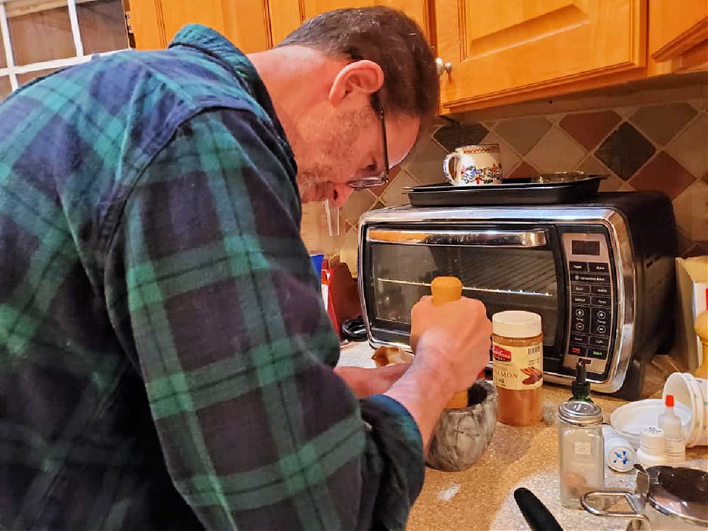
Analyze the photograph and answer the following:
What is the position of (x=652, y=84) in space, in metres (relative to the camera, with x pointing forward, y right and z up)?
(1.06, 0.57, 0.35)

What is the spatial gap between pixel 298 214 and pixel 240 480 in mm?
207

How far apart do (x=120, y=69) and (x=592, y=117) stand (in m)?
1.11

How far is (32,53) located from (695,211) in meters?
2.38

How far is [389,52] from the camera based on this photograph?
0.62 meters

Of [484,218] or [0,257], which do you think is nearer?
[0,257]

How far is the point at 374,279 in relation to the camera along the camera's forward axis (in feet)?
3.81

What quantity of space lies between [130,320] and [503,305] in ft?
2.54

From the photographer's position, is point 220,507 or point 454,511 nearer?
point 220,507

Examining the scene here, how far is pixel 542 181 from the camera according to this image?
1.04 m

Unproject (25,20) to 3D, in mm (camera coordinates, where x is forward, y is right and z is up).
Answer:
(2199, -1299, 968)

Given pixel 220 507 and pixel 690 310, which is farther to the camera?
pixel 690 310

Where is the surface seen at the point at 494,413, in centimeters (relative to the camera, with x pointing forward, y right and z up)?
(75, 19, -20)

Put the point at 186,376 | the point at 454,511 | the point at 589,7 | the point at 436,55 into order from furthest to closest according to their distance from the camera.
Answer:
the point at 436,55
the point at 589,7
the point at 454,511
the point at 186,376

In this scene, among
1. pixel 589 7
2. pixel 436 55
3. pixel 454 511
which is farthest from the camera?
pixel 436 55

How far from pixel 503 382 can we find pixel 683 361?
1.28 feet

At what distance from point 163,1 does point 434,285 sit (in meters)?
1.05

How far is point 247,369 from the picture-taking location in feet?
1.16

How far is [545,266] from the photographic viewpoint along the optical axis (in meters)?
0.92

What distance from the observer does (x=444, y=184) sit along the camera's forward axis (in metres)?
1.30

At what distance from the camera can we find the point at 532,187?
0.94m

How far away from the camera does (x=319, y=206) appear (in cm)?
162

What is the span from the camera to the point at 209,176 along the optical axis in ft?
1.17
